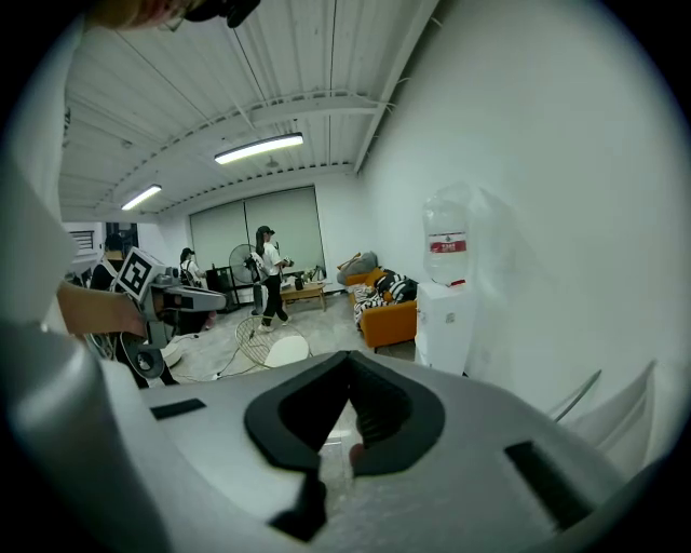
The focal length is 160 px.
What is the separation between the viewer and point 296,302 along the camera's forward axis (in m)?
3.640

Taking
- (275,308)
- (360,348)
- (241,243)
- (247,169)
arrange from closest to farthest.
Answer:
(360,348), (275,308), (247,169), (241,243)

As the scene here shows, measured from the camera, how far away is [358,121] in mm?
1896

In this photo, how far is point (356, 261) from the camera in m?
3.100

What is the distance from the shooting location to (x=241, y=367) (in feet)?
5.027

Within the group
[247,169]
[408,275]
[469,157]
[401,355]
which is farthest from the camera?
[247,169]

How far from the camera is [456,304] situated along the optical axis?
80.1 centimetres

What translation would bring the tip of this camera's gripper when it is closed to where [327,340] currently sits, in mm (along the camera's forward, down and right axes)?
(1901, 808, -225)

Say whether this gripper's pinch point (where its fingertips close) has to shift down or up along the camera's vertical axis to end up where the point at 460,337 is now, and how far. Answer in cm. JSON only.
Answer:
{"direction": "down", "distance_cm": 33.5}

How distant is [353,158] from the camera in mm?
3166

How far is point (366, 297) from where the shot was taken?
2277 mm

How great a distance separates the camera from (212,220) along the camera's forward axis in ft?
11.659

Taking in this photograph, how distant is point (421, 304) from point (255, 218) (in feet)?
13.520

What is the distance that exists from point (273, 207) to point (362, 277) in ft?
8.938

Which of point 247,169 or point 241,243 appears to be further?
point 241,243

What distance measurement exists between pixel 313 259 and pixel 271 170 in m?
2.299

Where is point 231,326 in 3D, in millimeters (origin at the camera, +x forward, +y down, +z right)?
(2647, 1000, -2154)

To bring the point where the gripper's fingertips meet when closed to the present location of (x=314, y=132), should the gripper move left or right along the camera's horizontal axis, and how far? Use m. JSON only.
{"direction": "left", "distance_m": 0.477}

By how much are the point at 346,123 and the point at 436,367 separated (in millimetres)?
3089

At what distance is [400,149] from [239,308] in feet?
14.903

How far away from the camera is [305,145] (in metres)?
2.390

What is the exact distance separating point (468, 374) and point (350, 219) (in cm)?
344.0

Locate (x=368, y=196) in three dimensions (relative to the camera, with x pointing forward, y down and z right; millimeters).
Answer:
(3180, -1610, 474)

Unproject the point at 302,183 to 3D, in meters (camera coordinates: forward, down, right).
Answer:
(3.459, -2.112, -0.997)

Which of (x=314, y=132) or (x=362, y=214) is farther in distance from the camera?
(x=362, y=214)

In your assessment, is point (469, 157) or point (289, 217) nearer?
point (469, 157)

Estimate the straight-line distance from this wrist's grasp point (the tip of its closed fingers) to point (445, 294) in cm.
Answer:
90.4
